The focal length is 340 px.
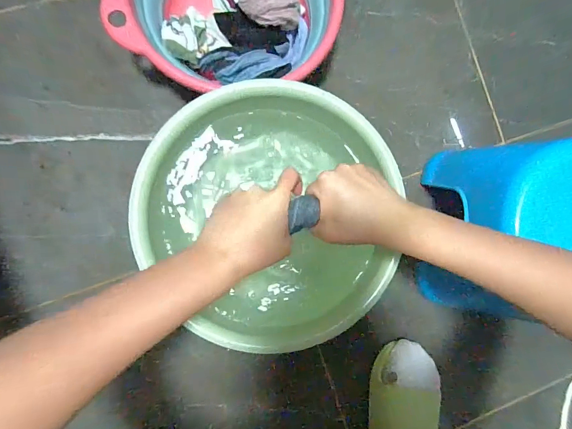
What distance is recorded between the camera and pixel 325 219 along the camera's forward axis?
31.7 centimetres

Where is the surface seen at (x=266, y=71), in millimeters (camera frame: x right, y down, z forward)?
(-25, -191, 462)

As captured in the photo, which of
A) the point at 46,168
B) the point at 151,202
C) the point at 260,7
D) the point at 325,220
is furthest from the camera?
the point at 46,168

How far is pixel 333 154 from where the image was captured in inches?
19.60

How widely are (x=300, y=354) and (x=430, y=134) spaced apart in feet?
1.359

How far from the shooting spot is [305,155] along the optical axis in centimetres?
50.3

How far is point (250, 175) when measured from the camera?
1.646ft

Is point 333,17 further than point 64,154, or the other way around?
point 64,154

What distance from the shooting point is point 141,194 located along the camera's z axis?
0.397 metres

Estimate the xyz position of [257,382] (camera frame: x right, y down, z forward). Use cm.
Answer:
(-4.1, 25.7, 53.1)

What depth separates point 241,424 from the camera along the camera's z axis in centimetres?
51.2

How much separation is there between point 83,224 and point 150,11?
12.10 inches

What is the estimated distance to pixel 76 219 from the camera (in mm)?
524

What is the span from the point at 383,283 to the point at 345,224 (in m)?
0.144

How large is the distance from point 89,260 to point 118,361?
0.345 m

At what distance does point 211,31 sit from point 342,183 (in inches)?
13.05

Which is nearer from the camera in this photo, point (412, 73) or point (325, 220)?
point (325, 220)

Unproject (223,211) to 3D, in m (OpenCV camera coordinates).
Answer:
(-0.052, -0.003, 0.302)

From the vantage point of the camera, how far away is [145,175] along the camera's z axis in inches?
15.53

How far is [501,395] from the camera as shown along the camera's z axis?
538 millimetres

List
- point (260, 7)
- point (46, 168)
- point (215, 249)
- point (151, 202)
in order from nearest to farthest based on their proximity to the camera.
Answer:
1. point (215, 249)
2. point (151, 202)
3. point (260, 7)
4. point (46, 168)

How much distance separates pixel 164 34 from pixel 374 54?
309 millimetres

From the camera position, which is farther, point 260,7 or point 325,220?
point 260,7
